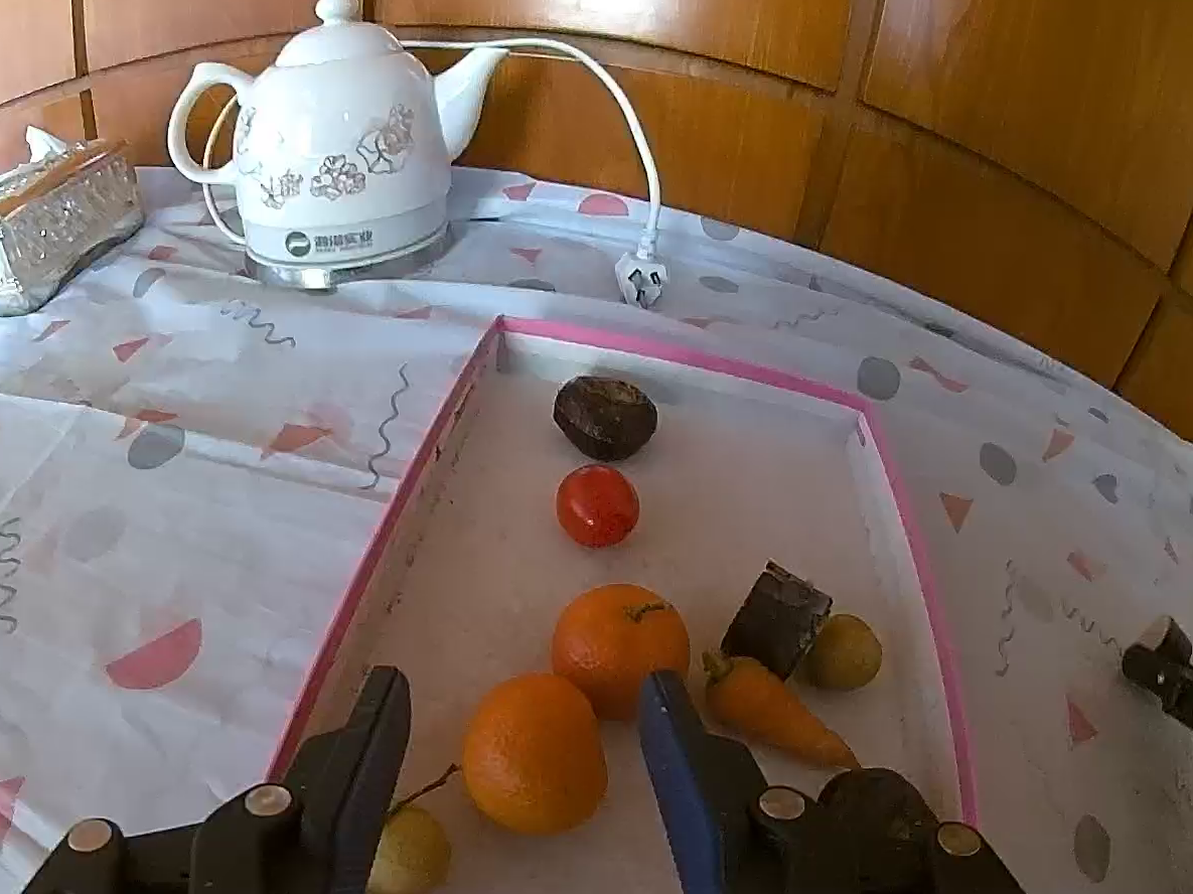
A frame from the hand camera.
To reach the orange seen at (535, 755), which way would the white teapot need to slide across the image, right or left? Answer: right
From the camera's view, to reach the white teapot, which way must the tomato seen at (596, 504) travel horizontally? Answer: left
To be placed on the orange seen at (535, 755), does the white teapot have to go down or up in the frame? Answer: down
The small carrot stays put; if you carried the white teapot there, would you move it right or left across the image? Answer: right
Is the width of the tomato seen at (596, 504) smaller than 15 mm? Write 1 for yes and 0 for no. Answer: 0
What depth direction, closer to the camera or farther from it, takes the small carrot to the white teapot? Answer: farther
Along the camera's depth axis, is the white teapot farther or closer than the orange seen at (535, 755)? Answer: farther
